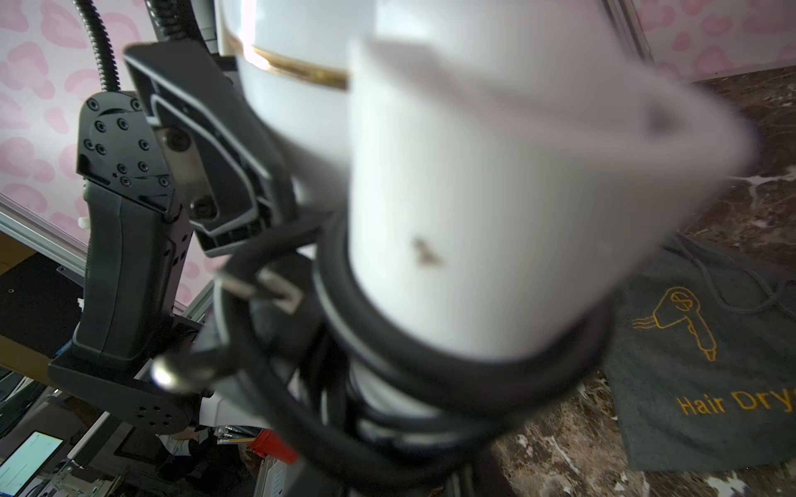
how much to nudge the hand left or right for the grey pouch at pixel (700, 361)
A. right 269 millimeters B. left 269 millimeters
A
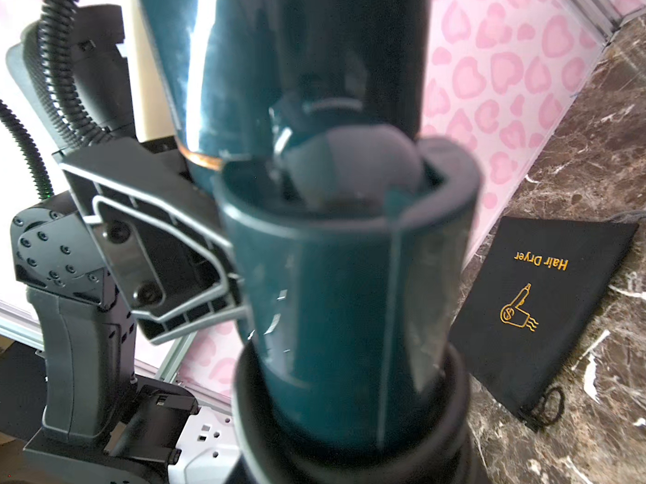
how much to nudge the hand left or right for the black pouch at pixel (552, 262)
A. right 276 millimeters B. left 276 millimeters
A
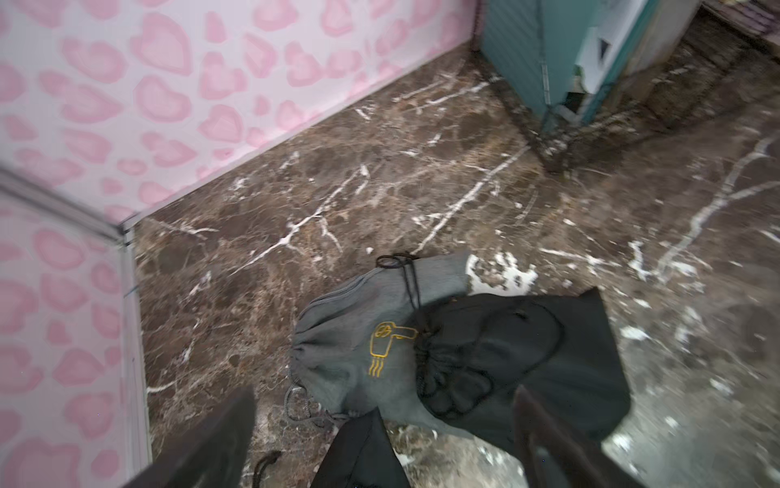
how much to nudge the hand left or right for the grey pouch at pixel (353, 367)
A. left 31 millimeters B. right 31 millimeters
A
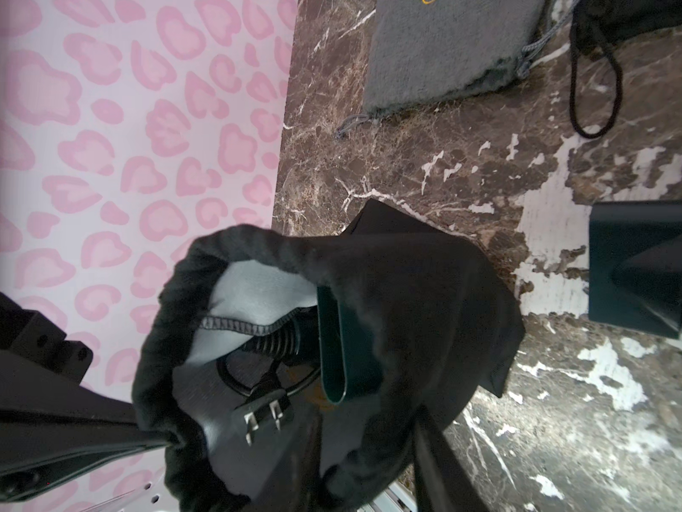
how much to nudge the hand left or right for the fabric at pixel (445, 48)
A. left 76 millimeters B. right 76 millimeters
B
